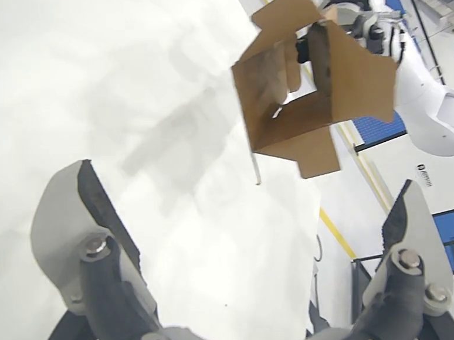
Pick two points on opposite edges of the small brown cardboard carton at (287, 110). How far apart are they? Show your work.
True span: about 11.7 cm
Opposite edges: (255, 152), (348, 35)
Span in pixels = sqrt((348 - 255)^2 + (152 - 35)^2) = 149 px
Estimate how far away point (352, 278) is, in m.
2.204
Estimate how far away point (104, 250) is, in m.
0.076
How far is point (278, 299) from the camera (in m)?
0.408
